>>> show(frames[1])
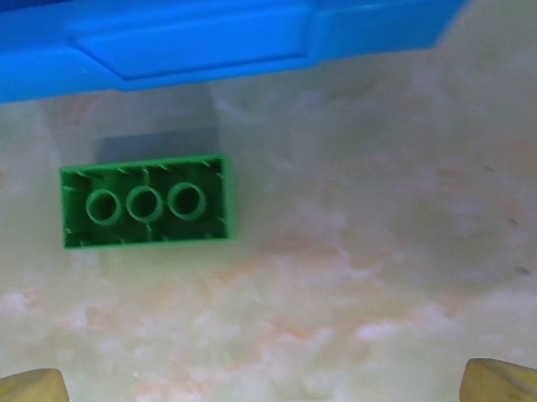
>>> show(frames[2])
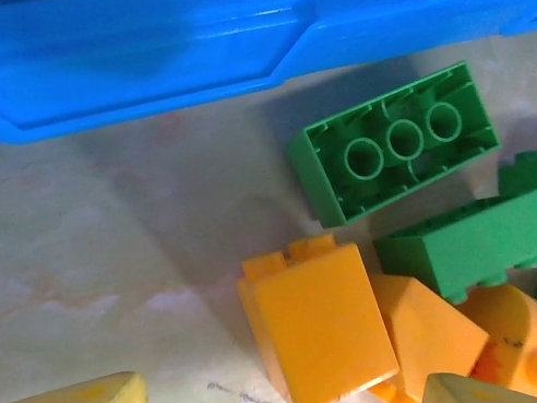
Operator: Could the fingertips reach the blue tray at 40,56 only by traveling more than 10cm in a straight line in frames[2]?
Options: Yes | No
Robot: No
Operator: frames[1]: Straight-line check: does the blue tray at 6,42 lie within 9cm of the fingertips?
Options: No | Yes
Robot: No
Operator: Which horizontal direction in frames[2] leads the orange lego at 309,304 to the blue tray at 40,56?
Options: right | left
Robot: left
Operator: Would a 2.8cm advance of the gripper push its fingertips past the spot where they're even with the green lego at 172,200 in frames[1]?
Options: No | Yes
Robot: No
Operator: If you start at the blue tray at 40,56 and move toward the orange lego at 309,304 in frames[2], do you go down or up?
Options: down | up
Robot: down
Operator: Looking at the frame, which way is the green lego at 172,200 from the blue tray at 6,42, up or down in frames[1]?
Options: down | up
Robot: down
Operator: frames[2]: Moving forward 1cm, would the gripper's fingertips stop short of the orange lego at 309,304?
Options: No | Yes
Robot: Yes
